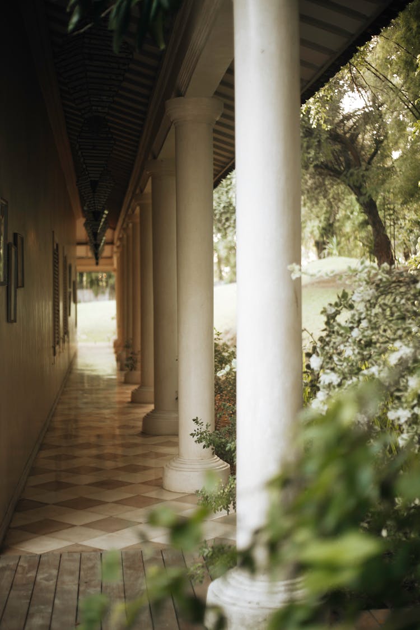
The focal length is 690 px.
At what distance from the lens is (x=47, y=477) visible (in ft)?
20.7

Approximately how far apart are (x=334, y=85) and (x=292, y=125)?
9718mm

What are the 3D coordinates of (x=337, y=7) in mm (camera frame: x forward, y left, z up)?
(4516, -830, 2003)

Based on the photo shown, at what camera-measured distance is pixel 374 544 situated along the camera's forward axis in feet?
2.44

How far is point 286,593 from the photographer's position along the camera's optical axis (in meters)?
2.82

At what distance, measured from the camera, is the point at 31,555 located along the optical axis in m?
4.13

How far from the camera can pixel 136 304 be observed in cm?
1412

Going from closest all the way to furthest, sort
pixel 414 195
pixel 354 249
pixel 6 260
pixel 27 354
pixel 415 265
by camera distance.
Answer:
pixel 6 260
pixel 27 354
pixel 415 265
pixel 414 195
pixel 354 249

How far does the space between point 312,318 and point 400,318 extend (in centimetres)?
1528

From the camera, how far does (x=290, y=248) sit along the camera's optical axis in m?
3.00

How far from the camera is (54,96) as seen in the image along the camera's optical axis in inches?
328

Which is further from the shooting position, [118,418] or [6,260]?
[118,418]

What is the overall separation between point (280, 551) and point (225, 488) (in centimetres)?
321

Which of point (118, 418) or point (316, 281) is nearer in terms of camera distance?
point (118, 418)

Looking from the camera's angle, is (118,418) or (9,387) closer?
(9,387)

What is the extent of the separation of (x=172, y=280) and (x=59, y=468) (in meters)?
2.54

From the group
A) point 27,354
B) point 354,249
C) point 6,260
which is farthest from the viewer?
point 354,249

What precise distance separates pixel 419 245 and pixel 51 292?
704 cm

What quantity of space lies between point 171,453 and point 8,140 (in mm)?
3755

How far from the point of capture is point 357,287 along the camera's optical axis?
2.88 m

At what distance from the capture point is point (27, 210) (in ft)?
21.1

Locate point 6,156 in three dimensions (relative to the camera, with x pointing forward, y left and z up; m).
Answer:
(4.84, 1.42, 1.11)

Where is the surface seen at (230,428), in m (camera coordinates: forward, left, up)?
(4.98, -0.15, -0.81)
